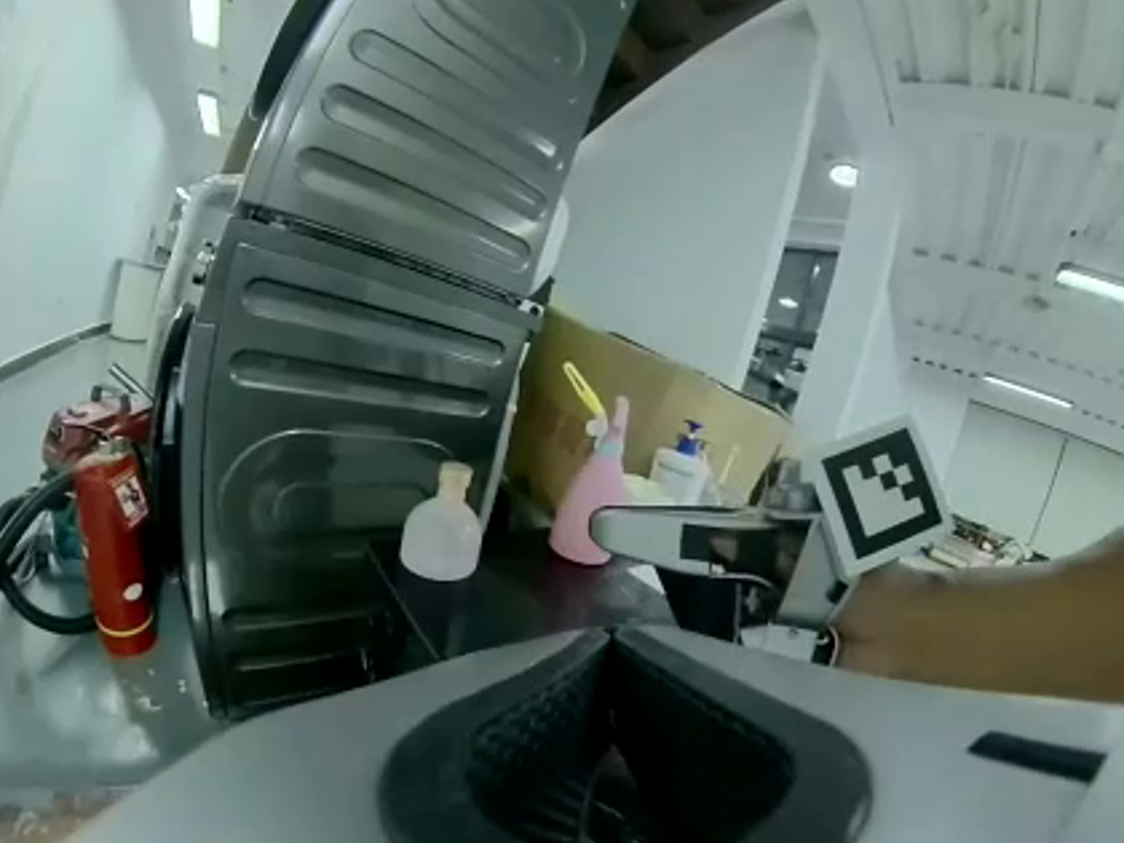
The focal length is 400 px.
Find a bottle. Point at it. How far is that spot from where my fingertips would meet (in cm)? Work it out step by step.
Where the fingertips would meet: pixel (627, 626), depth: about 11.0 cm
Bottle: pixel (442, 531), depth: about 36.9 cm
Ahead = object depth - fingertip depth = 36.9 - 11.0 = 25.9 cm
Right of the fingertips: about -15.9 cm
Down from the fingertips: about 3.4 cm
Straight-line distance = sqrt(ahead^2 + right^2 + down^2) = sqrt(25.9^2 + (-15.9)^2 + 3.4^2) = 30.6 cm
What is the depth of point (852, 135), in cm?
159.9
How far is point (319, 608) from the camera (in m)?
0.60
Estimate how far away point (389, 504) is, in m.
0.65
